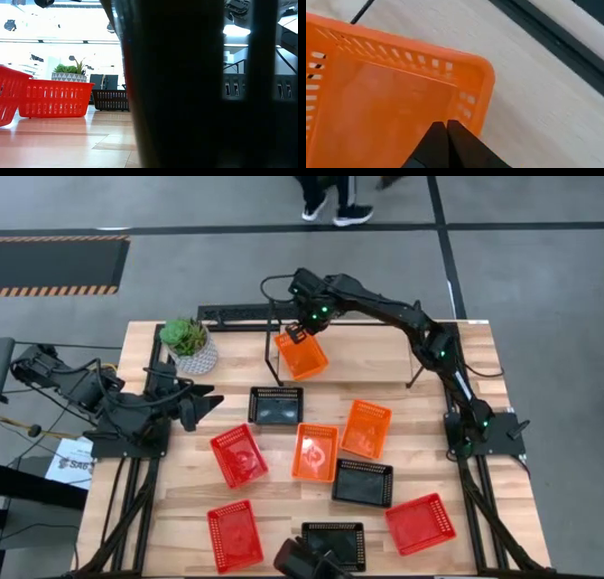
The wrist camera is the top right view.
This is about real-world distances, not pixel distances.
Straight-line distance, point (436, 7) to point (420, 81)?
approximately 0.047 m
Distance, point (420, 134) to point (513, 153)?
approximately 0.058 m
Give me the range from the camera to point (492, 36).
approximately 0.175 m
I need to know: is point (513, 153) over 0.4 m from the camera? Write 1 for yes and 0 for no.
0
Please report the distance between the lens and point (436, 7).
approximately 0.173 m
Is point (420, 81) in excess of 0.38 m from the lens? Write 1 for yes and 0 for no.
0
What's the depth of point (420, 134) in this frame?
approximately 0.171 m
